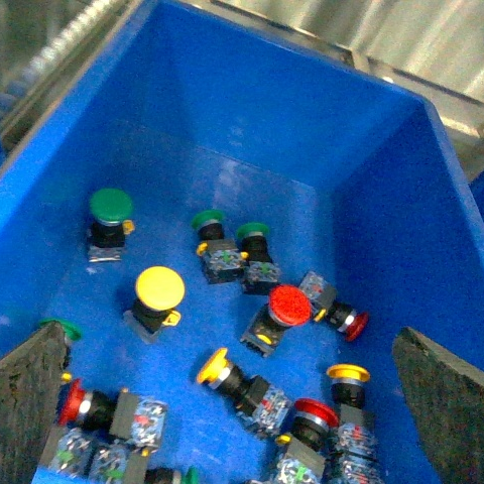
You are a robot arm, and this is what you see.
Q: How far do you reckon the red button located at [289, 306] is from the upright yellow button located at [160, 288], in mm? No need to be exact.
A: ~116 mm.
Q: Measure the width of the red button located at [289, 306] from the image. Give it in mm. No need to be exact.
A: ~40 mm.
